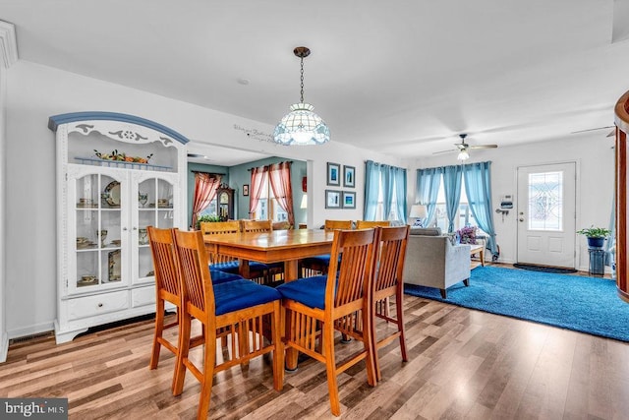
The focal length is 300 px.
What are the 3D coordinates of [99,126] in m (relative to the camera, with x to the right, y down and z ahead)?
(-1.89, -0.74, 2.67)

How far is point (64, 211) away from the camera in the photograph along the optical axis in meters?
2.51

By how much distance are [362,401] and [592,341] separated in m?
2.13

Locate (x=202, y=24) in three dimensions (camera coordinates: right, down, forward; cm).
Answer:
(-77, -128, 209)

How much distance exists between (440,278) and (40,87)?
14.6ft

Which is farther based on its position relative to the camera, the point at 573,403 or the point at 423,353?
the point at 423,353

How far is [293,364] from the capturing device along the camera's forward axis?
6.56ft

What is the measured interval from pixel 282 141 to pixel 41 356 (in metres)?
2.40

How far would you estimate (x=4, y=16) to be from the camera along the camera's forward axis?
6.54ft

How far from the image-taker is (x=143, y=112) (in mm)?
3227

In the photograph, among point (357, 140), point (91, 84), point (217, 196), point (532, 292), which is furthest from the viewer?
point (217, 196)

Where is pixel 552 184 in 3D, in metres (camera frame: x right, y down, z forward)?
(4.50, -0.48, 5.71)

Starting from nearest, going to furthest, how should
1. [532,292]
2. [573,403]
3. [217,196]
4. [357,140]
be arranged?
[573,403] → [532,292] → [357,140] → [217,196]

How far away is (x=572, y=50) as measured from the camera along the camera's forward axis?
243 cm

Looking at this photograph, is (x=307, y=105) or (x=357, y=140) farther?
(x=357, y=140)

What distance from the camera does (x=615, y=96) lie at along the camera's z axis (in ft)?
11.0

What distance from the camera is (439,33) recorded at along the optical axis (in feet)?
7.24

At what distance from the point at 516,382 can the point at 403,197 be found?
5671mm

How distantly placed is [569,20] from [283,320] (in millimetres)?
2735

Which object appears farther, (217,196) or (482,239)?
(217,196)

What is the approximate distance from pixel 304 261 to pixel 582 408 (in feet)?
7.16

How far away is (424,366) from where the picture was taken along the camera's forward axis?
6.83 ft

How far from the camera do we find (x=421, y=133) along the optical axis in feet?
16.5
